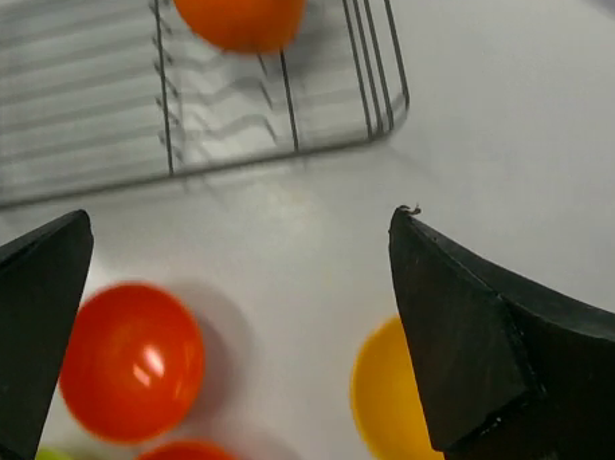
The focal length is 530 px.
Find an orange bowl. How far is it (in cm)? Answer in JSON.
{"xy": [133, 360], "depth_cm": 41.4}
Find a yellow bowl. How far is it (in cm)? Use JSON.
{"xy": [384, 393], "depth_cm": 37.0}
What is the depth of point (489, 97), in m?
0.437
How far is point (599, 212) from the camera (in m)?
0.398
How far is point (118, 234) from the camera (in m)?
0.466
